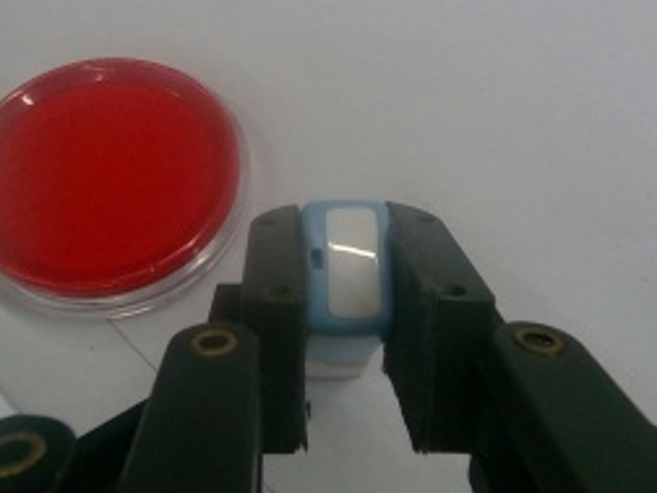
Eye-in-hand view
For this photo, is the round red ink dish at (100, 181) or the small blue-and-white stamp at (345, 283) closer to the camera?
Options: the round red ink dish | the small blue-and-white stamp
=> the small blue-and-white stamp
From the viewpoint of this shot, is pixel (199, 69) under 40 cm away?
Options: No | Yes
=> Yes
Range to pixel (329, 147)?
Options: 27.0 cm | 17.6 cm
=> 17.6 cm
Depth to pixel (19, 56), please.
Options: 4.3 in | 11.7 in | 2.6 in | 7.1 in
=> 7.1 in
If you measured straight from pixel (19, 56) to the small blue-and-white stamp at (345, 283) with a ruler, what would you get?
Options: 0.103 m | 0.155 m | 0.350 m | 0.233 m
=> 0.155 m
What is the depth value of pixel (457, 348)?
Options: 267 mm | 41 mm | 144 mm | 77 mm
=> 77 mm
